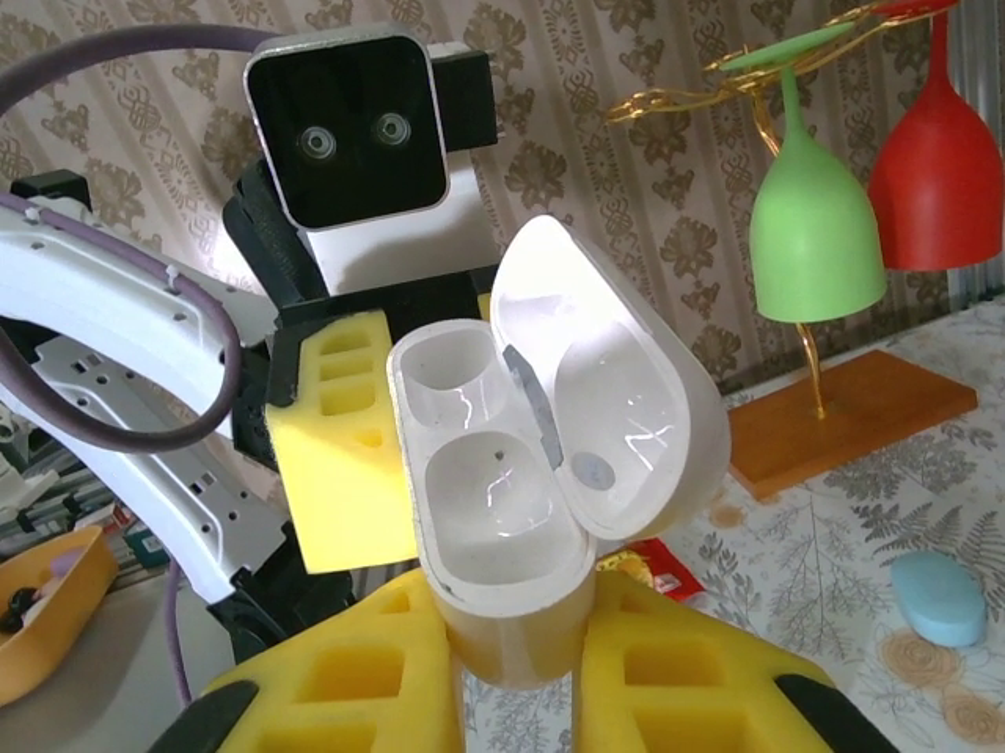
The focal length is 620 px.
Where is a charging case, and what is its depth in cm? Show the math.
Location: (503, 520)
Edges: (423, 563), (673, 332)
Apparent span = √((673 − 423)² + (563 − 332)²) = 340 px
Actual span ≈ 4.1 cm
Distance = focal length × actual span ÷ apparent span = 620 × 4.1 ÷ 340 = 7.5 cm
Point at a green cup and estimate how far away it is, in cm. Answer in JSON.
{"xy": [812, 236], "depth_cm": 38.5}
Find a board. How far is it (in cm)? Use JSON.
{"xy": [856, 416], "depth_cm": 55.2}
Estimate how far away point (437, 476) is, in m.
0.08
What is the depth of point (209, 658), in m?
0.60
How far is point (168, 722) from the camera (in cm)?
53.0
